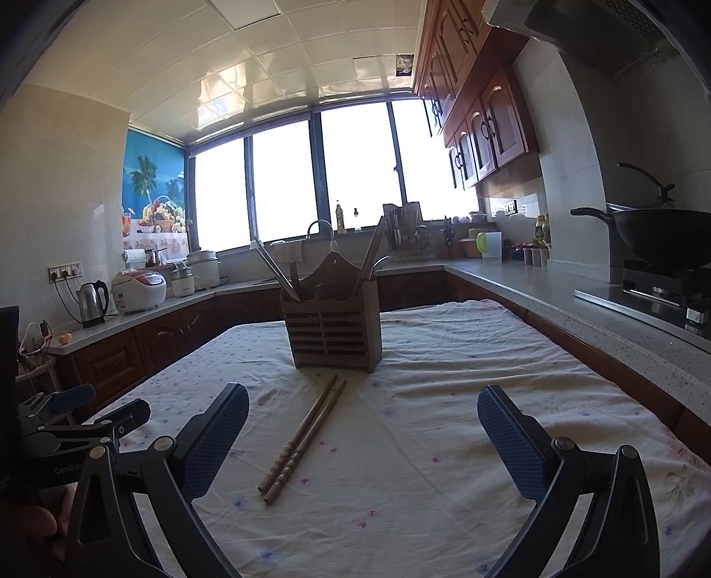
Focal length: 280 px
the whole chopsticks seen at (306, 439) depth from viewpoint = 25.0 cm
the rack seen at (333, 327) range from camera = 41.9 cm
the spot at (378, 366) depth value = 42.5 cm
